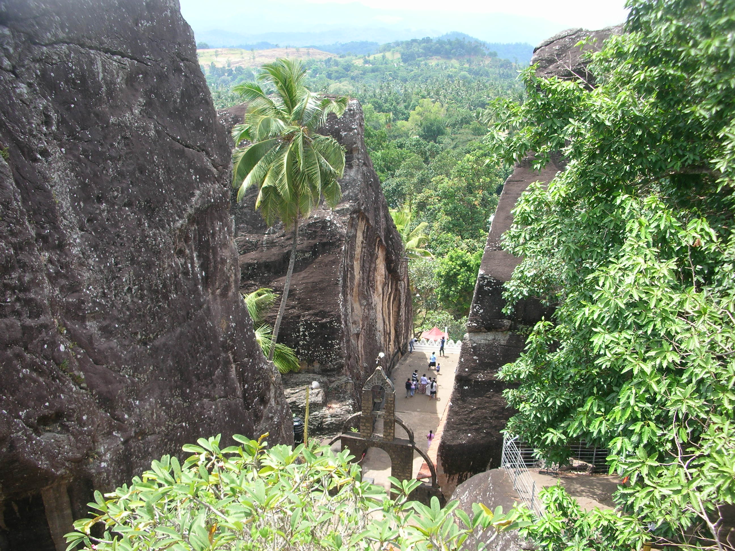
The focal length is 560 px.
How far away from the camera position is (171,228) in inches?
336

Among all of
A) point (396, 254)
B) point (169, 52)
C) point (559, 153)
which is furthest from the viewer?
point (396, 254)

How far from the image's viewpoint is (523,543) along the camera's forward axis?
25.5 feet

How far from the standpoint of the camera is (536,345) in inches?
330

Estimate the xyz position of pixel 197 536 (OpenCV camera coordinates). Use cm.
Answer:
(-115, 177, 375)

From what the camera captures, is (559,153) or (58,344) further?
(559,153)

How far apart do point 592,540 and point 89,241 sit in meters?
6.95

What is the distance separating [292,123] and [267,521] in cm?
1208

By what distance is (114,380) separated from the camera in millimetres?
7402

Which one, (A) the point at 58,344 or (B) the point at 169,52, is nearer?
(A) the point at 58,344

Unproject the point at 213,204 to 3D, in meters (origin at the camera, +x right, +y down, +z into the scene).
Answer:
(-2.68, -1.24, 9.71)

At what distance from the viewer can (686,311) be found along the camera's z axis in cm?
580

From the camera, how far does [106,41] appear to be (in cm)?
768

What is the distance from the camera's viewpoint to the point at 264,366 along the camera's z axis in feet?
36.7

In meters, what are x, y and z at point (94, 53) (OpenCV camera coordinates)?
(-3.64, -2.97, 7.42)

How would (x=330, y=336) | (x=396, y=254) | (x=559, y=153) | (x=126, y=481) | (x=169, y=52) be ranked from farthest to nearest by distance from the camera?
(x=396, y=254) → (x=330, y=336) → (x=559, y=153) → (x=169, y=52) → (x=126, y=481)

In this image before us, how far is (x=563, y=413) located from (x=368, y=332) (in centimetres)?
1313

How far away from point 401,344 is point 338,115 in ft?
47.9

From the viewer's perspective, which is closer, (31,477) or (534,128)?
(31,477)

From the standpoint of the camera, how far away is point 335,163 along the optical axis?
14836mm

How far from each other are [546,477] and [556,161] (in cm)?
756

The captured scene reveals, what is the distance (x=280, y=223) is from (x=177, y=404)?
10681mm

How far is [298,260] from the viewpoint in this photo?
18.2 metres
